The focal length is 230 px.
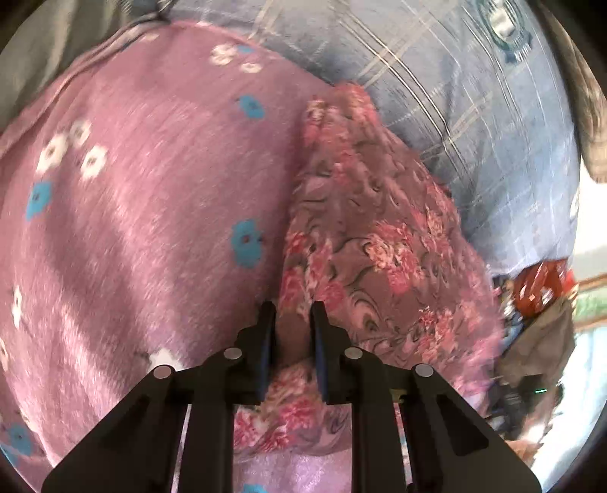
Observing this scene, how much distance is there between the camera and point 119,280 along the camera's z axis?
96 millimetres

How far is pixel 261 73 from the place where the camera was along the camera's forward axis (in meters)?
0.18

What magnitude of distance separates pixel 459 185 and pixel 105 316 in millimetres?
495

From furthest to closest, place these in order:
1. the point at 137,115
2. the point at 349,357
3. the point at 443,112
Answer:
the point at 443,112, the point at 137,115, the point at 349,357

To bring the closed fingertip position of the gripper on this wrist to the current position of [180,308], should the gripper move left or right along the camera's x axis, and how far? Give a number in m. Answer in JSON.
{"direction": "left", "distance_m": 0.060}

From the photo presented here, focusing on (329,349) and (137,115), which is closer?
(329,349)

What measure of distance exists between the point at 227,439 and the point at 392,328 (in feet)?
0.43

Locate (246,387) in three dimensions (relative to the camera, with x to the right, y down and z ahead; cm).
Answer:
(-1.5, 4.3, 6.3)

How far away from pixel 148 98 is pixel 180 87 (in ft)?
0.09

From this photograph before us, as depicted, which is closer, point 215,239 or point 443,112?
point 215,239

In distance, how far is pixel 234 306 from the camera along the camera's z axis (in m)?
0.13

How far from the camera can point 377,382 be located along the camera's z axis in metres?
0.06

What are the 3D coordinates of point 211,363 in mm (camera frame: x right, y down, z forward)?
(-28, 38, 69)

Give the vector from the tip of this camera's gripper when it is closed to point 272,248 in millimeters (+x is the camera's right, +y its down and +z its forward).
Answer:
(-13, -35, 12)

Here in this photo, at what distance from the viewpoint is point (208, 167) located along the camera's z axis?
0.13 m

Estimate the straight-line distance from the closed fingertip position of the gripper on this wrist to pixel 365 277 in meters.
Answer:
0.05

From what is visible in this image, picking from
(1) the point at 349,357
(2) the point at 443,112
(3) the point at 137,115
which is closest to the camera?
(1) the point at 349,357

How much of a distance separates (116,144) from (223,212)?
0.282ft

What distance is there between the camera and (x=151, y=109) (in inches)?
4.56

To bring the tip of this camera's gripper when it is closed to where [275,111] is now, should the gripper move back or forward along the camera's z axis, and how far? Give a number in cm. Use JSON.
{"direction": "forward", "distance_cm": 4.0}

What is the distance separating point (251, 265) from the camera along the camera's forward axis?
0.14m

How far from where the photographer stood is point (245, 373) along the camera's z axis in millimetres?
69

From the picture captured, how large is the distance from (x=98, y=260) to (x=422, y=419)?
0.15 metres

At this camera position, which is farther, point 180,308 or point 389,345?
point 389,345

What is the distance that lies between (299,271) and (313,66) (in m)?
0.26

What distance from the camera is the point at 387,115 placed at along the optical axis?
267 mm

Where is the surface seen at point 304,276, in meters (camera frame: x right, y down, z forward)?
(0.005, 0.014, 0.116)
